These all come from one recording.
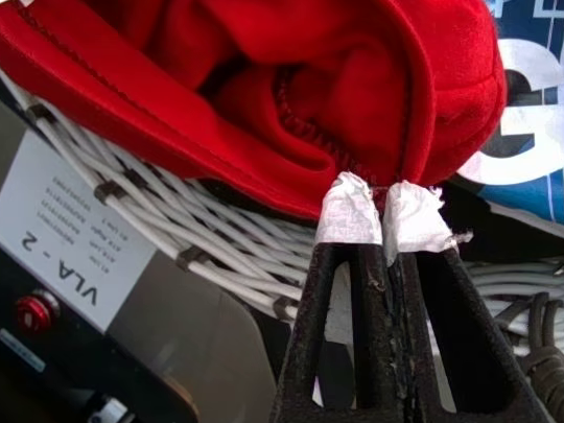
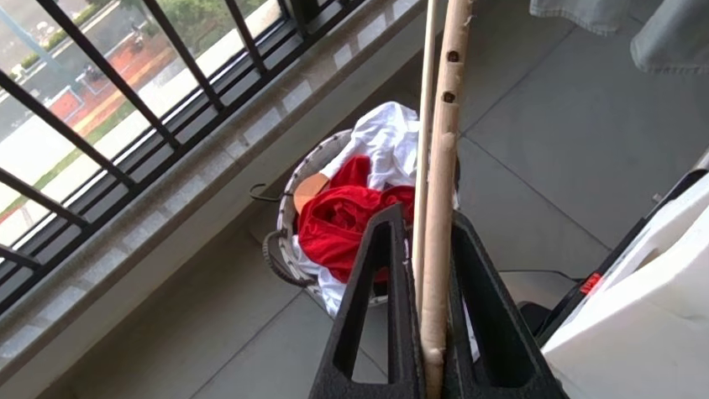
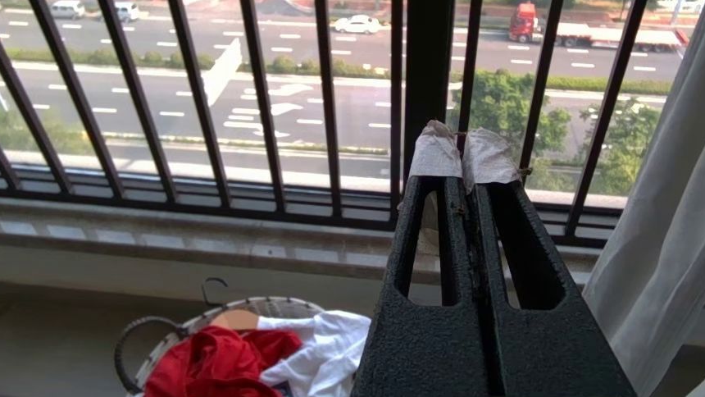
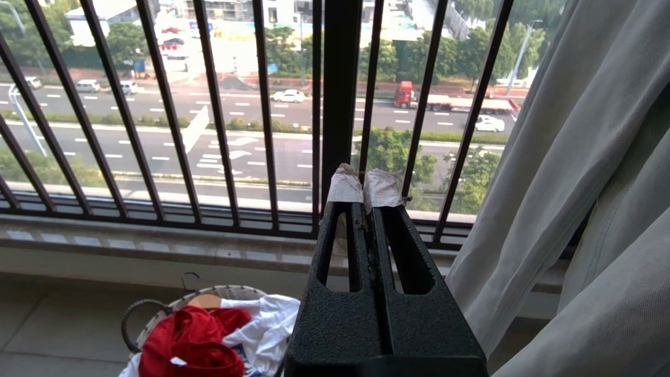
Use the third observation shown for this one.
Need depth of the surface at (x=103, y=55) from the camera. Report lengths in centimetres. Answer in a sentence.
In camera coordinates, the surface at (x=103, y=55) has a depth of 109.9 cm.
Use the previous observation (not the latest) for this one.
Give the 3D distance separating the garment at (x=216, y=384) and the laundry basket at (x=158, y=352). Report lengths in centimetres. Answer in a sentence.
From the garment at (x=216, y=384) to the laundry basket at (x=158, y=352) it is 22.7 cm.
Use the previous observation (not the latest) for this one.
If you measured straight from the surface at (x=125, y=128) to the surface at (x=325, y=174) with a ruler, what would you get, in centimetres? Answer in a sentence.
The distance separating the surface at (x=125, y=128) and the surface at (x=325, y=174) is roughly 44.8 cm.
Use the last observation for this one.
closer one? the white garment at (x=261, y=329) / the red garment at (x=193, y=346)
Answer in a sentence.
Of the red garment at (x=193, y=346) and the white garment at (x=261, y=329), the one nearer the lens is the red garment.
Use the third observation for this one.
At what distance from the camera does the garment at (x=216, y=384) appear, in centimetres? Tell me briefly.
The depth at the garment at (x=216, y=384) is 85.4 cm.
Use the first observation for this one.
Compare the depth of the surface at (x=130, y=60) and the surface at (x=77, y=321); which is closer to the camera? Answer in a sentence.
Of the surface at (x=130, y=60) and the surface at (x=77, y=321), the lower depth value goes to the surface at (x=130, y=60).
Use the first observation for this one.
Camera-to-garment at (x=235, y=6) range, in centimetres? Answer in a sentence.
As far as I can tell, the garment at (x=235, y=6) is 15.7 cm from the camera.
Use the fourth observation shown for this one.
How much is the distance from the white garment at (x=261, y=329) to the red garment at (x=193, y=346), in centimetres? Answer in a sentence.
The distance separating the white garment at (x=261, y=329) and the red garment at (x=193, y=346) is roughly 17.7 cm.
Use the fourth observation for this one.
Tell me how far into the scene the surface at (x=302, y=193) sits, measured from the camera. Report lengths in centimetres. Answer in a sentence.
Along the camera's viewing axis, the surface at (x=302, y=193) is 120.2 cm out.
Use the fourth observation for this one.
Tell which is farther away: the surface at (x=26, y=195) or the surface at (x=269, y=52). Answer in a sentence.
Of the two, the surface at (x=26, y=195) and the surface at (x=269, y=52), the farther is the surface at (x=26, y=195).
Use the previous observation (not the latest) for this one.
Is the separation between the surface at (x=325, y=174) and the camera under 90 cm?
Nope.
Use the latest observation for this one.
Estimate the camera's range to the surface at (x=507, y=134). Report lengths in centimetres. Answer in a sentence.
The camera sees the surface at (x=507, y=134) at a depth of 97.9 cm.
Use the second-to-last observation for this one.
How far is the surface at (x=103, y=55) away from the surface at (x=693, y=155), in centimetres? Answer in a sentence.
The surface at (x=693, y=155) lies at a distance from the surface at (x=103, y=55) of about 104.9 cm.
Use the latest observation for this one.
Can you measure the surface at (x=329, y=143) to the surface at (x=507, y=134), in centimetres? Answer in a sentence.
The distance of the surface at (x=329, y=143) from the surface at (x=507, y=134) is about 47.3 cm.
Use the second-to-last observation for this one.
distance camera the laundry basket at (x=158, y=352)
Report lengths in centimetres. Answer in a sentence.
The estimated depth of the laundry basket at (x=158, y=352) from the camera is 103.0 cm.
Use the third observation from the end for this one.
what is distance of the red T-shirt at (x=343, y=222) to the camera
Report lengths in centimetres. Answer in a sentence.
The camera is separated from the red T-shirt at (x=343, y=222) by 104.7 cm.
